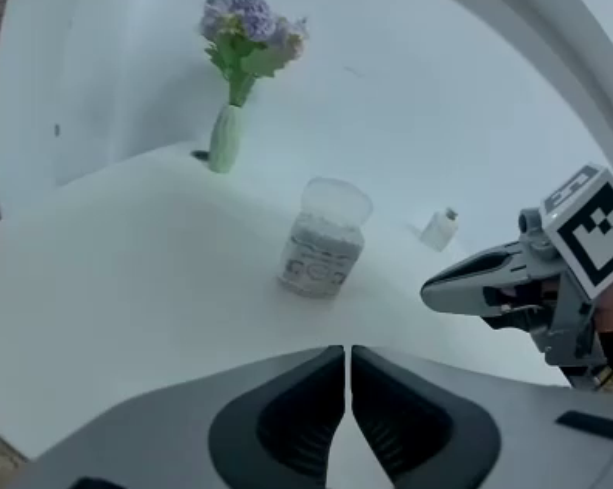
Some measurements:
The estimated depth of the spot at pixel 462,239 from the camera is 62.9 cm.
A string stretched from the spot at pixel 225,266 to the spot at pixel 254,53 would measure 29.0 cm.
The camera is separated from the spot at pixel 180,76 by 44.9 cm.
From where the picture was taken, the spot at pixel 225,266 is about 24.0 cm away.
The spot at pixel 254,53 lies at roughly 27.0 cm from the camera.
